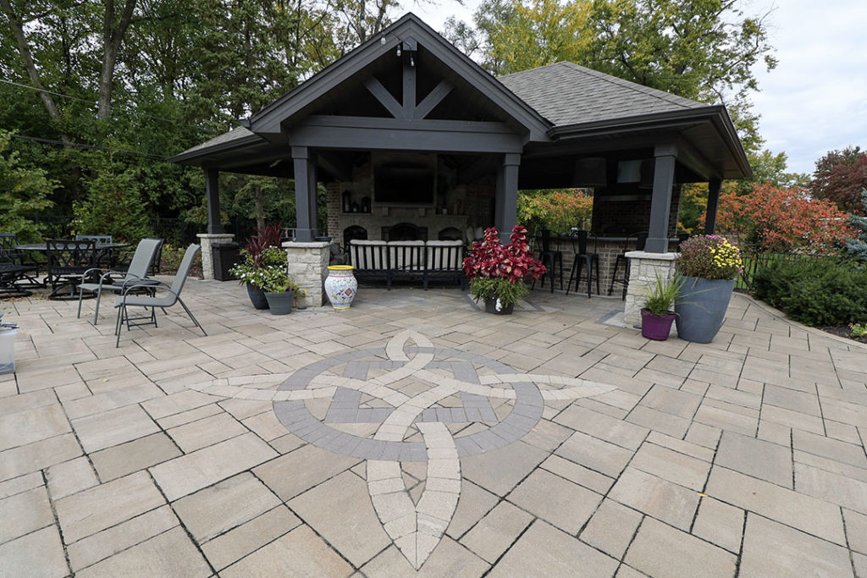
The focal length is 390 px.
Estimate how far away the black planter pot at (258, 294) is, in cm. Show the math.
Endpoints: (250, 283), (259, 310)
True size ≈ 39.0 cm
Size in the image = √((259 - 250)² + (310 - 283)²) = 28 px
Depth = focal length × true size / size in the image = 390 × 39.0 / 28 = 543.2 cm
